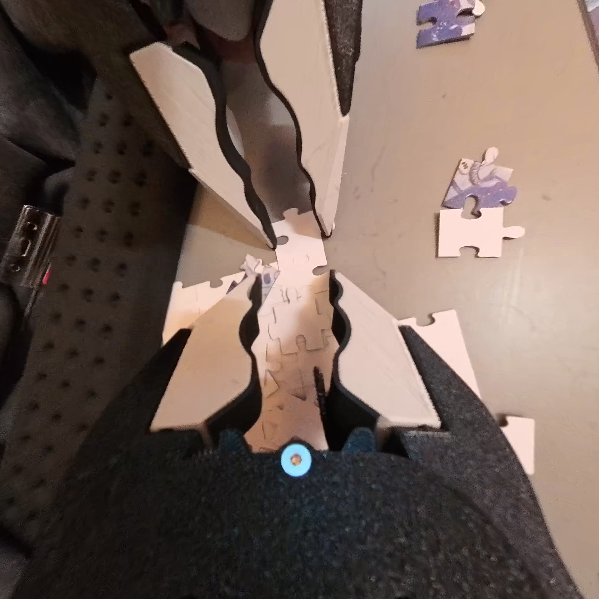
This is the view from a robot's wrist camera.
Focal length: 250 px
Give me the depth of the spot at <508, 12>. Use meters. around 0.150 m
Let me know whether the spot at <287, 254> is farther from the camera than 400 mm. nope
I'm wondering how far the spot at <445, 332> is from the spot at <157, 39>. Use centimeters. around 17.9 cm
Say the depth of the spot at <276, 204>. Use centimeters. around 17.2 cm
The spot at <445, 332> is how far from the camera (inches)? around 5.6 in
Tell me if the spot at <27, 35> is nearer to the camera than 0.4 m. yep
